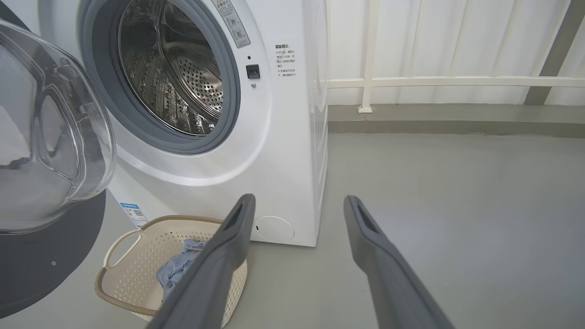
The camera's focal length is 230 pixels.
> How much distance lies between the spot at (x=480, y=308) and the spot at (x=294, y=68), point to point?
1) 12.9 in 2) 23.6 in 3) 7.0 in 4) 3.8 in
2
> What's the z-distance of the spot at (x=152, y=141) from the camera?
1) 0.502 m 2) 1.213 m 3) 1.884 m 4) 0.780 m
1
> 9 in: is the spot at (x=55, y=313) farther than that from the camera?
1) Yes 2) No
1
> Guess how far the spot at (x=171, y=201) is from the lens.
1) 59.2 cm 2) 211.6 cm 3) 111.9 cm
1
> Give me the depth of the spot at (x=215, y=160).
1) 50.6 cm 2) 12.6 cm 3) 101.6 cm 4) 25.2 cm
1
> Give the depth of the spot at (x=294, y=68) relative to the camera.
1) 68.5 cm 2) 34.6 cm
2
